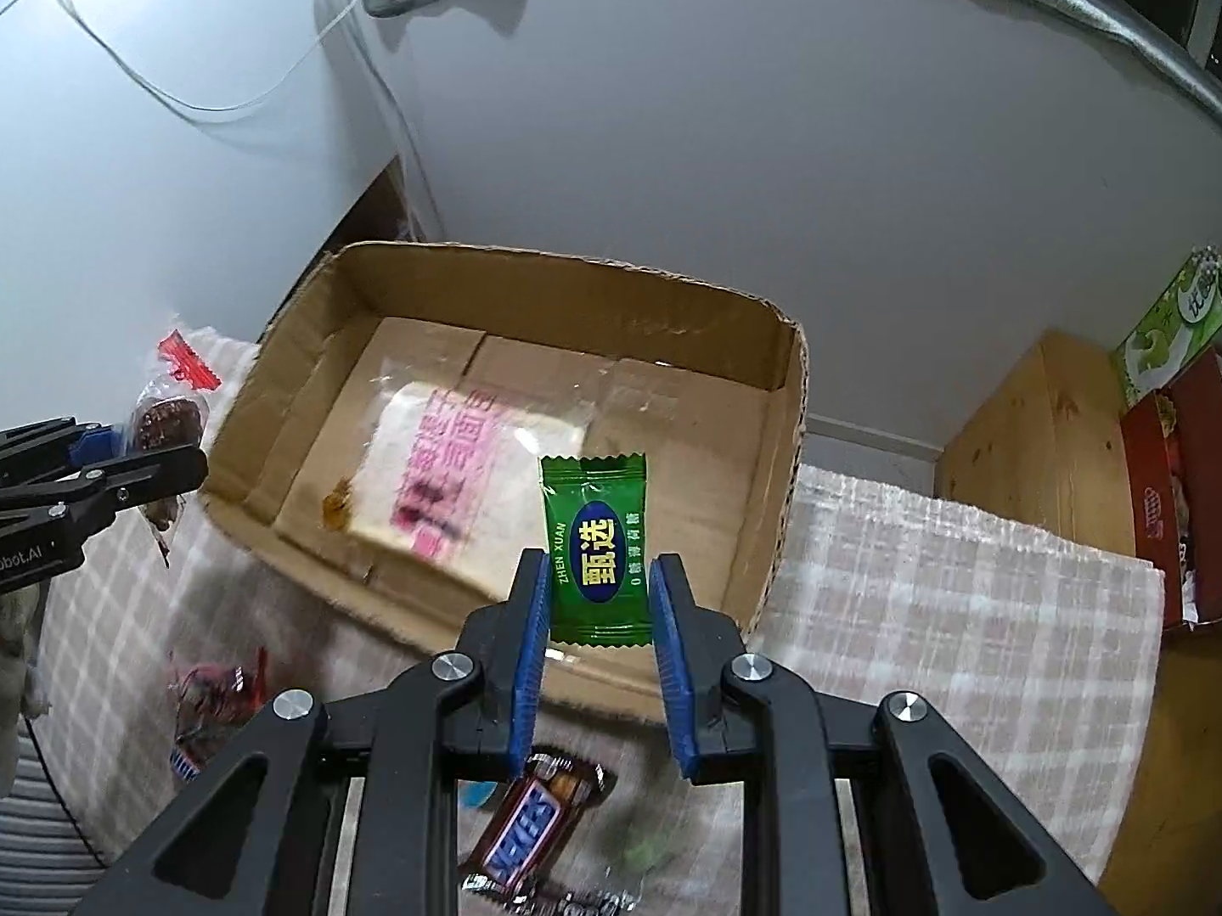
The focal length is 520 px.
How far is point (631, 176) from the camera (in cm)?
60.0
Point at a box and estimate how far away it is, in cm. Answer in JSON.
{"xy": [701, 371], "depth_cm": 25.7}
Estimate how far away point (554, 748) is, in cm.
19.1
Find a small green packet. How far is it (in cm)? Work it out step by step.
Location: (593, 497)
Edges: (592, 458), (599, 644)
Span in pixels = sqrt((599 - 592)^2 + (644 - 458)^2) = 186 px
Real span: about 4.5 cm
Depth = focal length * real span / span in pixels = 520 * 4.5 / 186 = 12.6 cm
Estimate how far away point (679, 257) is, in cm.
70.2
